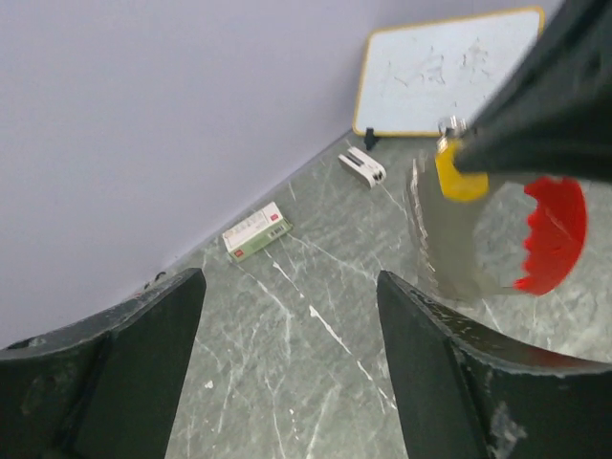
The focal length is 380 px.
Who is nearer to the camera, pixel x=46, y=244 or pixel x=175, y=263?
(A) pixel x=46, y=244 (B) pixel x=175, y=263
(A)
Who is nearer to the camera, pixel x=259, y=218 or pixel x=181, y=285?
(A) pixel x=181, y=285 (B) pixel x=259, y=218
(A)
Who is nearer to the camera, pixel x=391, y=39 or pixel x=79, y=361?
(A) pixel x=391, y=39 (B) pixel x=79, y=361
(B)
